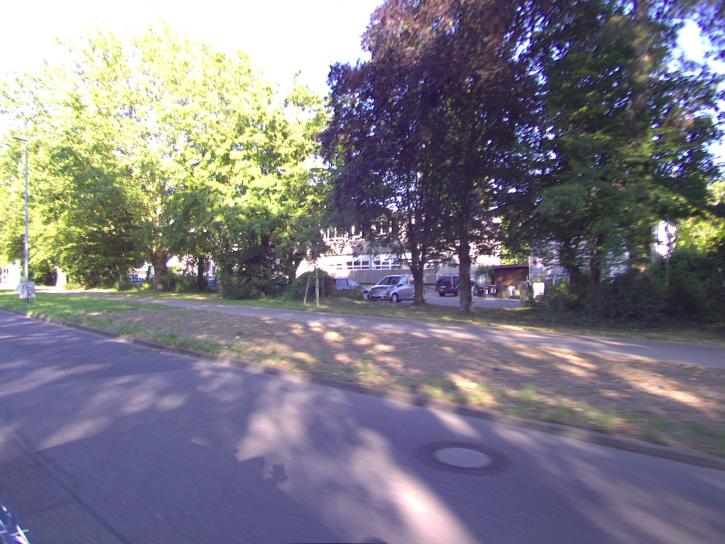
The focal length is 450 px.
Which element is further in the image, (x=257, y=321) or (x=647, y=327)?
(x=257, y=321)

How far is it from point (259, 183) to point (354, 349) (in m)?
18.2

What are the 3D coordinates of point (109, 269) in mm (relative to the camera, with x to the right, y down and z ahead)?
(-26693, -283, 46438)

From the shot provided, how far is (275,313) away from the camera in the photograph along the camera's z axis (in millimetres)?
24584

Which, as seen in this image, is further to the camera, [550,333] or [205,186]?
[205,186]

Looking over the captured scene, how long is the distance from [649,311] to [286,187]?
896 inches

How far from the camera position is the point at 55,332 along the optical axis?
14.6 meters

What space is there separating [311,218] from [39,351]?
18.3 metres

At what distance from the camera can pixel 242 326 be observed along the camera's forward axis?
17.2 m

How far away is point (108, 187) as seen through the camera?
24.8 metres

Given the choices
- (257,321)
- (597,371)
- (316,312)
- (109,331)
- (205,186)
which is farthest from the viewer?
(205,186)

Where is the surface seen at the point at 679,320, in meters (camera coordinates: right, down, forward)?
(9.96, 1.48, 14.76)

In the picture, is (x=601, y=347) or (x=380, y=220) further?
(x=380, y=220)

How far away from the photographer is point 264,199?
26.4 metres

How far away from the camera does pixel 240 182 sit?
26926 mm

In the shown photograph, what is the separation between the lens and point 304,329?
15756 millimetres

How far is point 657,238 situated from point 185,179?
26.2 metres

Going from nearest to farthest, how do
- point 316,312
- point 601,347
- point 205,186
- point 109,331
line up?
point 601,347 → point 109,331 → point 316,312 → point 205,186

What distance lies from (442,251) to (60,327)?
46.7 feet

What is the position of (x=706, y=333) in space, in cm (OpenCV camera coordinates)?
(1040, 181, 1428)

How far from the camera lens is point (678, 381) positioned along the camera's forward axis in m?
7.86

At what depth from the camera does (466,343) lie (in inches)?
484

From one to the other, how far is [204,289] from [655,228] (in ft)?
109
